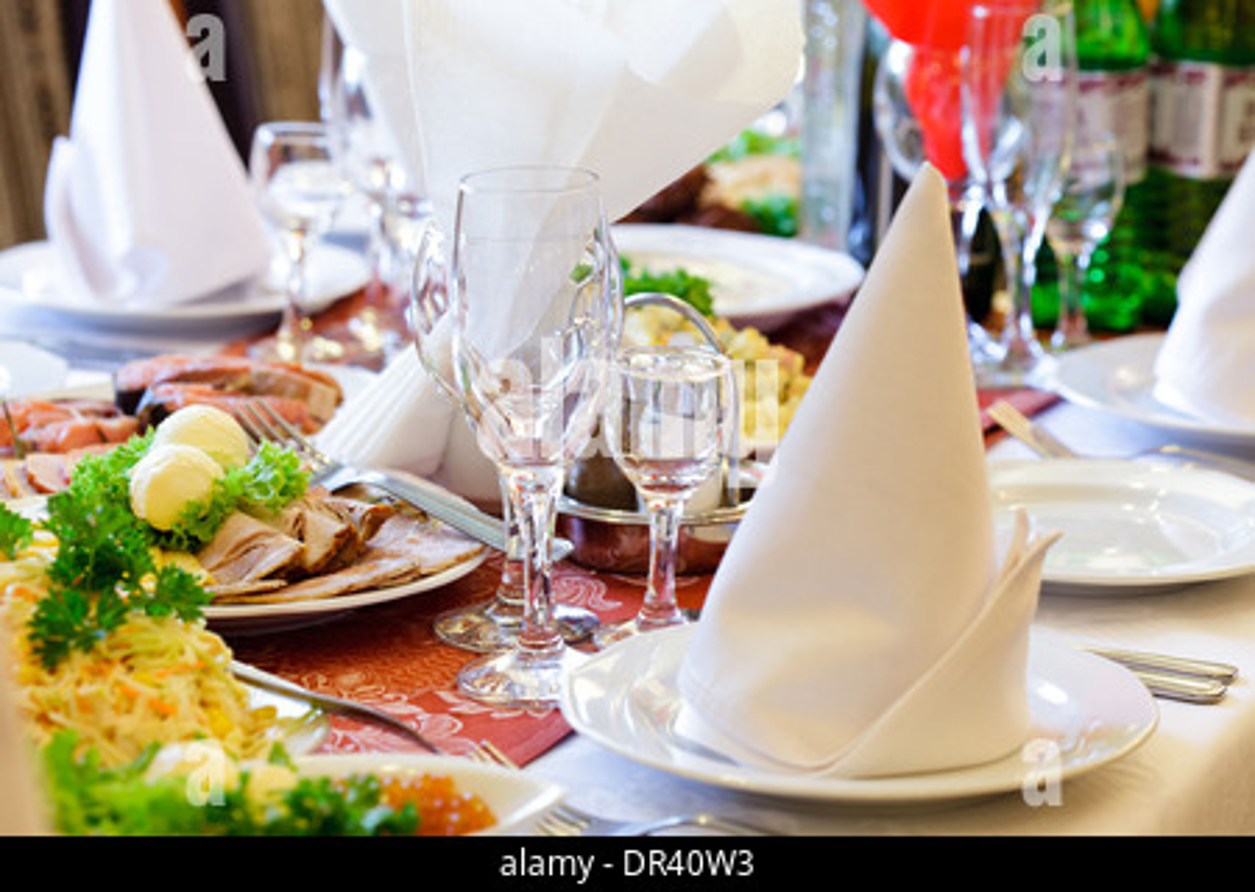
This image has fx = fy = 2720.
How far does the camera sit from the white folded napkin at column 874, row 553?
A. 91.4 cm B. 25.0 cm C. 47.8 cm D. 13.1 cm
A
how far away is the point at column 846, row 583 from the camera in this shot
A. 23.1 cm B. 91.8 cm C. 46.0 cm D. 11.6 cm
B
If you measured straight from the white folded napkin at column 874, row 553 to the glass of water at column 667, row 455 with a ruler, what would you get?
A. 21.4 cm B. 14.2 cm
B
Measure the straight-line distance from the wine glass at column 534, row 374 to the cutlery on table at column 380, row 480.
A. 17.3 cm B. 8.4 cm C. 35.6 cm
A
